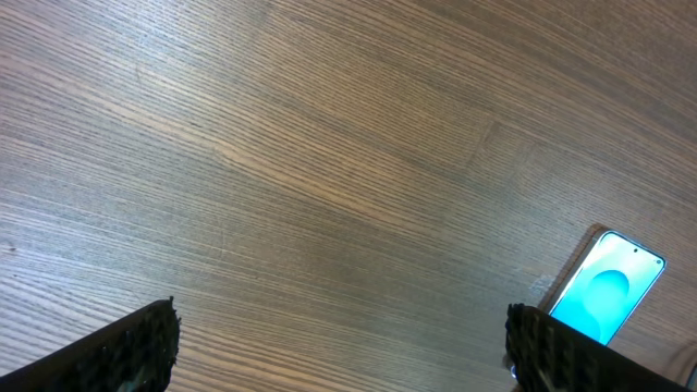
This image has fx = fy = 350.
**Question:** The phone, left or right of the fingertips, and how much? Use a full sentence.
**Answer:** The side-to-side move that centers the gripper on the phone is 0.218 meters to the right.

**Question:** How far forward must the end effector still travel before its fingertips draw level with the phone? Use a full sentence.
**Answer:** The approach depth from the fingertips to the phone is about 0.158 meters.

